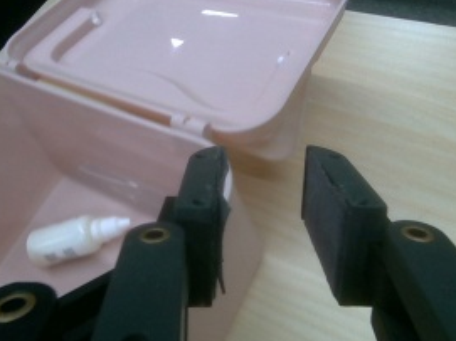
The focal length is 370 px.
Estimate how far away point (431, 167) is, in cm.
27.6
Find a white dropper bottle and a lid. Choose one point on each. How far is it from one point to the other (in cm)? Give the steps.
White dropper bottle: pixel (68, 239), depth ≈ 28.1 cm
Lid: pixel (184, 36), depth ≈ 27.9 cm
Difference across the image ≈ 18.0 cm
Depth difference = 28.1 − 27.9 = 0.2 cm
Total distance = √(difference across the image² + depth difference²) = √(18.0² + 0.2²) = 18.0 cm
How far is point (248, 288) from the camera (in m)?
0.261
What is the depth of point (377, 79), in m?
0.324
